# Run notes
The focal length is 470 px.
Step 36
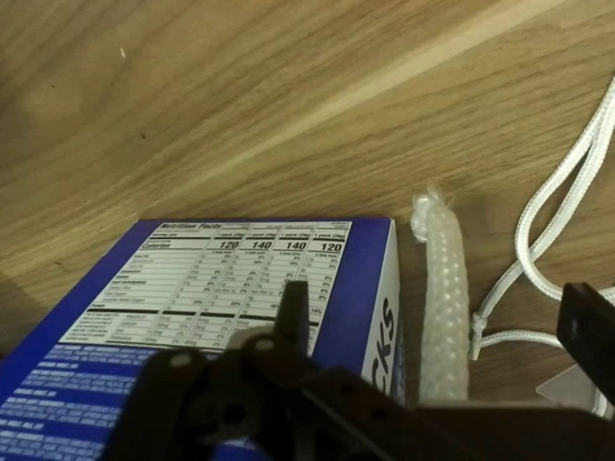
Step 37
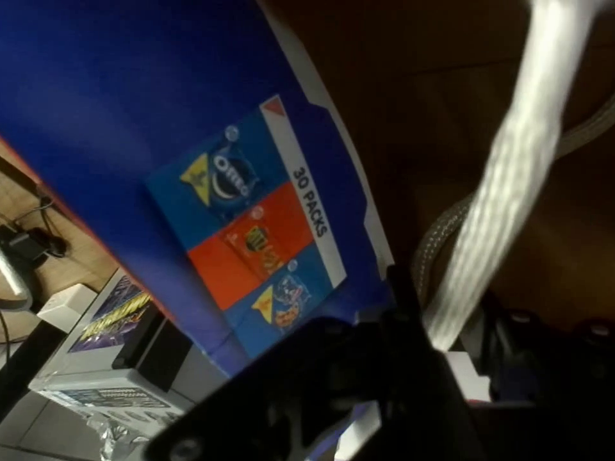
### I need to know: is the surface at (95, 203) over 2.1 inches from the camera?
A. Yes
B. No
A.

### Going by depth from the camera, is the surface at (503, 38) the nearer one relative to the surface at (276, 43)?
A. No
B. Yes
A.

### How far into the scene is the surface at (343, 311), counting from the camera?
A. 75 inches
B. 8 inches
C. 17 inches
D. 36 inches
B.

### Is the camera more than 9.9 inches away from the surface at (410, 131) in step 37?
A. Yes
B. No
A.

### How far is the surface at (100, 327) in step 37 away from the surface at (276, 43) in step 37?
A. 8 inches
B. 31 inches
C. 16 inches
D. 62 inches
C.

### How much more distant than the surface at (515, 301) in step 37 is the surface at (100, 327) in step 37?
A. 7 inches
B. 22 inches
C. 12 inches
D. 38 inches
A.

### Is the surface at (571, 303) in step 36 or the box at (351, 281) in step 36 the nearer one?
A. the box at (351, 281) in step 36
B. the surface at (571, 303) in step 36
B.

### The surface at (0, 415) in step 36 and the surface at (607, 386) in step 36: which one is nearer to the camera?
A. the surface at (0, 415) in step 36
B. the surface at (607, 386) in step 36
B.

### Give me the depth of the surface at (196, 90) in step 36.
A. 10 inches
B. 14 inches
A.

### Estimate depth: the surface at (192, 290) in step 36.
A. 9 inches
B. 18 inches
A.

